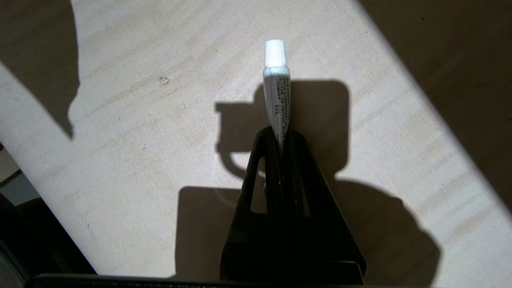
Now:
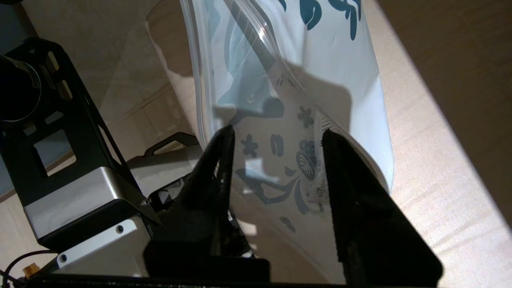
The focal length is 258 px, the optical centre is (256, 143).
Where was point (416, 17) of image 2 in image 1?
out of view
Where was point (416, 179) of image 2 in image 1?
[265, 34]
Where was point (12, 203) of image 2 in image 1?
out of view
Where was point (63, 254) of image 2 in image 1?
out of view
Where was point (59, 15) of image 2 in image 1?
out of view
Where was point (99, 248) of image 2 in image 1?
out of view
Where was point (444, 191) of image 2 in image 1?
[312, 46]
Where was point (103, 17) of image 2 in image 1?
out of view
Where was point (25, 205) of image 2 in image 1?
out of view
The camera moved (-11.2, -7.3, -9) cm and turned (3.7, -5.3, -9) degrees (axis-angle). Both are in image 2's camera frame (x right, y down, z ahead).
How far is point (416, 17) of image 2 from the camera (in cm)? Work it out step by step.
Match in image 1: out of view, so can't triangulate
Estimated depth ≈ 21.9 cm
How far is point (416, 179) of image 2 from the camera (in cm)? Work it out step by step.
Match in image 1: (265, 34)
Lens distortion: small
Without the rotation = (265, 34) rotated by (-3.7, 5.3, 9) degrees = (304, 57)
Parallax in y = 57 − 179 = -122 px
Pixels from centre = 57 − 143 = -86 px
Depth = (focal length × move down − pixels from centre × move ahead) / parallax = (258 × (-7.3) − (-86) × (-9)) / (-122) = (-1883.4 − 774) / (-122) = -2657.4 / (-122) = 21.8 cm
